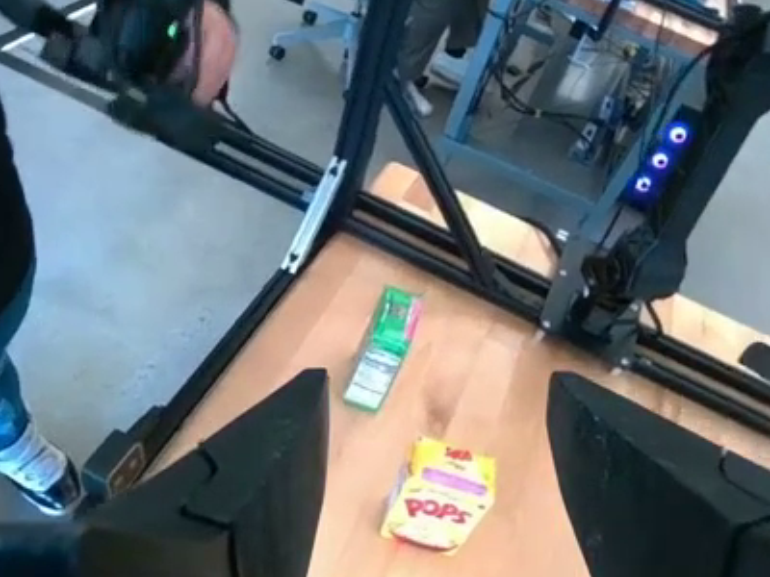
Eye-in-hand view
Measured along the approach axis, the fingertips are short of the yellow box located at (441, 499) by 32.9 cm.
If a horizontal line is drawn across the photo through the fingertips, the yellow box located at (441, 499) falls below it.
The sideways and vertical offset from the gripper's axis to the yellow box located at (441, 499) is 3.4 cm right and 28.7 cm down.
